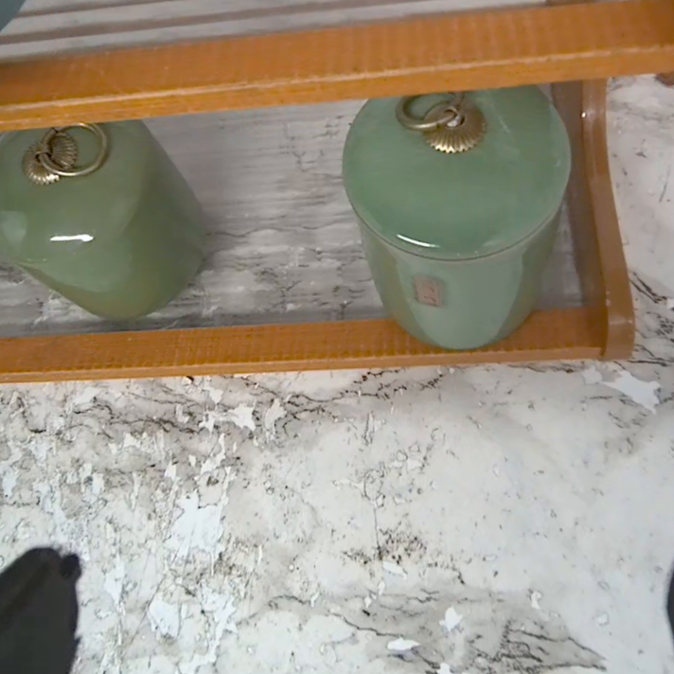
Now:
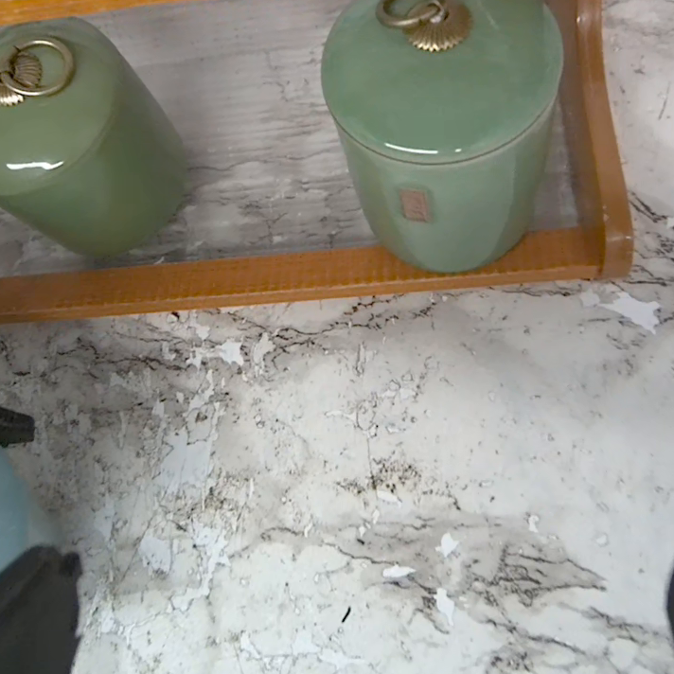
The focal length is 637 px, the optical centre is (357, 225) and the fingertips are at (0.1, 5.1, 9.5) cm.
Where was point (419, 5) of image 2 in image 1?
[437, 108]
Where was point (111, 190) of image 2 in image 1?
[135, 261]
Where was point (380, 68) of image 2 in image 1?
[398, 162]
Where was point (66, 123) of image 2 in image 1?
[99, 200]
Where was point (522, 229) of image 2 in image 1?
[528, 309]
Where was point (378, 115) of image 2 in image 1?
[395, 208]
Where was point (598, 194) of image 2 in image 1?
[602, 279]
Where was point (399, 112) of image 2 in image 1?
[416, 207]
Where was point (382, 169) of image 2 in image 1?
[398, 260]
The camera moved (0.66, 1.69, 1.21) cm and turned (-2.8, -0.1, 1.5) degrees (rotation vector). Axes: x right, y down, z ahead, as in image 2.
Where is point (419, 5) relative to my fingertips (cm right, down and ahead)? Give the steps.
Same point in image 1: (437, 108)
Lens distortion: small, but non-square pixels can throw off triangulation
Estimated depth ~ 19.9 cm
Right of the camera ~ 2.0 cm
Down from the camera ~ -6.4 cm
Offset = (right, down, depth) - fingertips = (2.0, -6.4, 19.9) - (0.1, 5.1, 9.5) = (1.9, -11.5, 10.4) cm
Between the fingers? no
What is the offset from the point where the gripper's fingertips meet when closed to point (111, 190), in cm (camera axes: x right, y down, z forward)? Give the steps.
Same point in image 1: (135, 261)
Lens distortion: small, but non-square pixels can throw off triangulation
Estimated depth ~ 25.3 cm
Right of the camera = (x - centre x) * depth / focal length = (111 - 357) * 25.3 / 637 = -9.8 cm
Down from the camera = (y - centre y) * depth / focal length = (190 - 225) * 25.3 / 637 = -1.4 cm
Offset = (right, down, depth) - fingertips = (-9.8, -1.4, 25.3) - (0.1, 5.1, 9.5) = (-9.9, -6.5, 15.8) cm
Between the fingers? no
